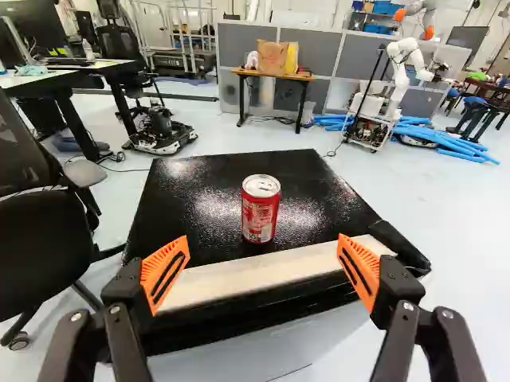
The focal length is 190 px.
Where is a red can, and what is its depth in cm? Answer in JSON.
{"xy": [260, 214], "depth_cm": 26.9}
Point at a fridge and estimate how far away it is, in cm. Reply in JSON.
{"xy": [187, 194], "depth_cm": 40.0}
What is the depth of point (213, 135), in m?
2.588
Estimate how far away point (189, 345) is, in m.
0.230
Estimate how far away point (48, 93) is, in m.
1.366
